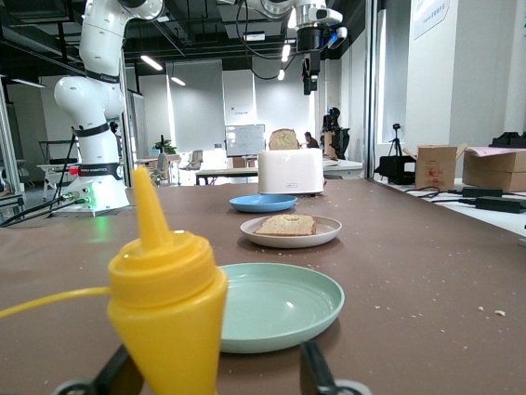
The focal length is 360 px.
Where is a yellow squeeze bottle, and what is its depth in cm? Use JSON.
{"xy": [165, 310], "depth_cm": 11.9}
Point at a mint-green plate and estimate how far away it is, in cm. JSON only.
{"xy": [281, 304], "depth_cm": 40.8}
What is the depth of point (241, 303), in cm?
41.8
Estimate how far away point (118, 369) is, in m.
0.13
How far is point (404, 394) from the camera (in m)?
0.26
